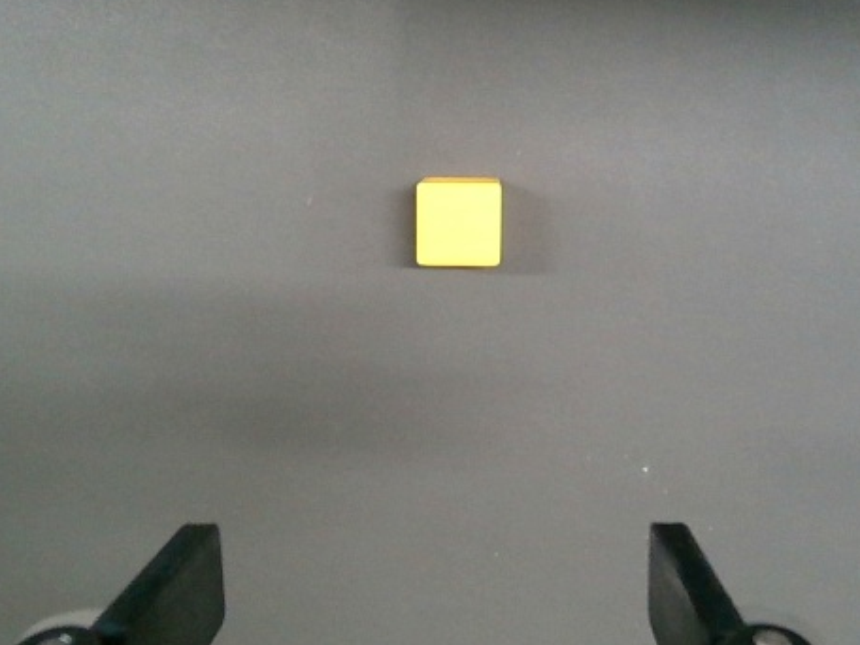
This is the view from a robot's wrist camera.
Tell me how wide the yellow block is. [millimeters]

A grasp on the yellow block requires a jaw opening of about 51mm.

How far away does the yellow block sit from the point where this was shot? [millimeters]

Measured from the camera, the yellow block is 434mm away.

